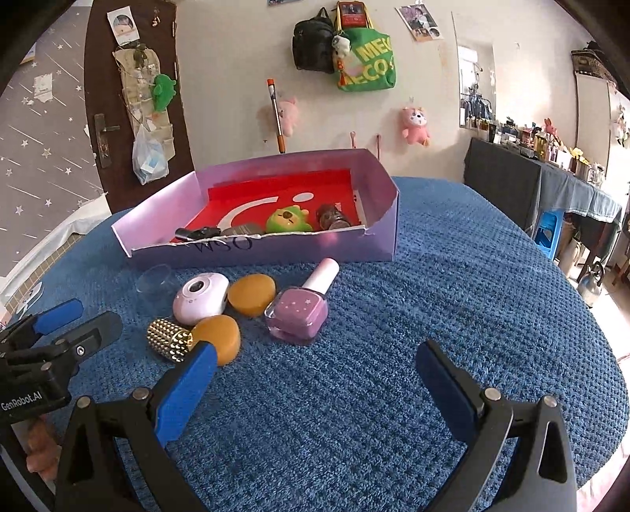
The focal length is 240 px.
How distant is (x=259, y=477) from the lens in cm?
8.6

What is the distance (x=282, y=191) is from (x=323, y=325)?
288 mm

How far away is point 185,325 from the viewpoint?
0.17 m

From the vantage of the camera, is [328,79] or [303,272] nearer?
[303,272]

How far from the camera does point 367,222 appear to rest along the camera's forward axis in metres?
0.28

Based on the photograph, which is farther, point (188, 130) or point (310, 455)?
point (188, 130)

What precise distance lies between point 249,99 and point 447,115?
1.21 metres

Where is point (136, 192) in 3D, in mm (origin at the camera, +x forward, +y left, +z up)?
(888, 874, 393)

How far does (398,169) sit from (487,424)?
1539 millimetres

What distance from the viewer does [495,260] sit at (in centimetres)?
20.2

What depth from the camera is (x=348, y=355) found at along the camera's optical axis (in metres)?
0.14

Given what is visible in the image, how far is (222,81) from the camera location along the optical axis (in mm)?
1042

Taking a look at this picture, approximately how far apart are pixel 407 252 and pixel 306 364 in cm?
15.0

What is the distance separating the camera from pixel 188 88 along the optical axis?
1.05 meters

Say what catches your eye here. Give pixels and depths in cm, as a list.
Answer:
- green toy (288, 221): 23.6 cm
- gold studded cylinder (170, 340): 13.7 cm
- brown jar (333, 217): 23.9 cm
- dark side table (512, 185): 83.6 cm
- blue textured cloth (473, 295): 17.0 cm
- shallow purple box (378, 236): 19.9 cm

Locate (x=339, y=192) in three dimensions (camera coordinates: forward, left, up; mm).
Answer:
(359, -36, 125)

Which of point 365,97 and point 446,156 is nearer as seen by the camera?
point 365,97

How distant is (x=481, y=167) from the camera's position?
108.8 cm
